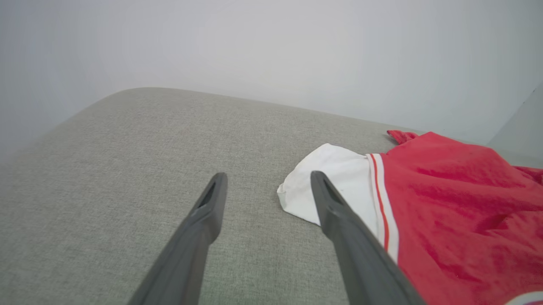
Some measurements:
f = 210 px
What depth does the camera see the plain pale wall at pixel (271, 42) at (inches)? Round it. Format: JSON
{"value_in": 19}
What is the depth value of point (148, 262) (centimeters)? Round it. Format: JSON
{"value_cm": 16}
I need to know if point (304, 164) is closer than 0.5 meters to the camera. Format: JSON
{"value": true}
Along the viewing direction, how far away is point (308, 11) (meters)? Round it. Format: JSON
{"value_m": 0.44}
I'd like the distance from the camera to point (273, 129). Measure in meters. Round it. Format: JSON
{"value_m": 0.33}
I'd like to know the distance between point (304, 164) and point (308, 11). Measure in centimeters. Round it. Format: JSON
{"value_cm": 37}
